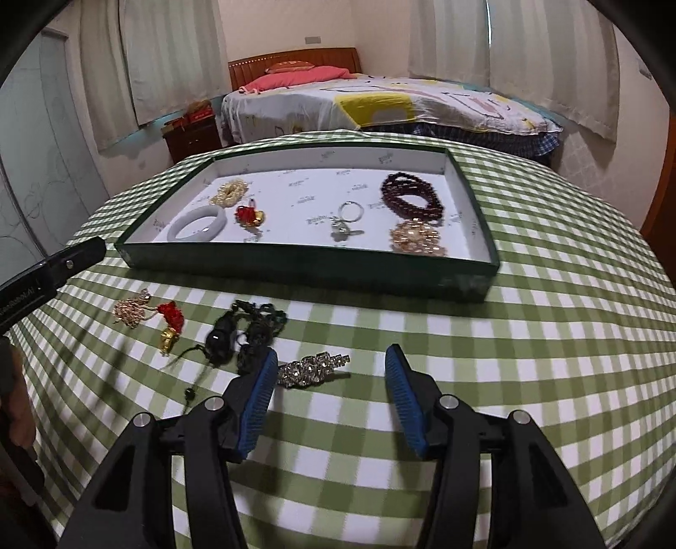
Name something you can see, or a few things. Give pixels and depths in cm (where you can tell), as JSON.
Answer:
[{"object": "rhinestone clip", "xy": [313, 366], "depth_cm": 12.8}, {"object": "silver ring", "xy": [349, 218]}, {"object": "red tassel charm", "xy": [171, 323], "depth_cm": 15.3}]

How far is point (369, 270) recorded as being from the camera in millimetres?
146

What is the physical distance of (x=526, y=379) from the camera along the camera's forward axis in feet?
0.354

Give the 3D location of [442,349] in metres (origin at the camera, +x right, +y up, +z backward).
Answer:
(0.062, -0.033, -0.130)

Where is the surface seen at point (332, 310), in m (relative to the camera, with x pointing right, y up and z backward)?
(0.002, -0.012, -0.157)

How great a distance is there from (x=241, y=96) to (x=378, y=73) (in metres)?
1.379

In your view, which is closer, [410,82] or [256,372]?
[256,372]

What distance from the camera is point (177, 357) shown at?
142 mm

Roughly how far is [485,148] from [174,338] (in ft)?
2.024

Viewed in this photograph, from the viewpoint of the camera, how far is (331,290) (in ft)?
0.550

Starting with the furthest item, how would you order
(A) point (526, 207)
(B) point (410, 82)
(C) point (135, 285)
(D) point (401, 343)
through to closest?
(B) point (410, 82)
(A) point (526, 207)
(C) point (135, 285)
(D) point (401, 343)

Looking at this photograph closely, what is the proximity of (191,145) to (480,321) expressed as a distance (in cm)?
226.1

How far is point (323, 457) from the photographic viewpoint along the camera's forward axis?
100mm

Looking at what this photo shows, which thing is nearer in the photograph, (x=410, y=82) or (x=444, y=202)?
(x=444, y=202)

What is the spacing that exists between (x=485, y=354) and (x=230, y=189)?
290mm

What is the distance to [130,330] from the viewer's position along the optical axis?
0.160 m

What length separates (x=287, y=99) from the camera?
0.641 m

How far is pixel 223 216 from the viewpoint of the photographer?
23.4 centimetres
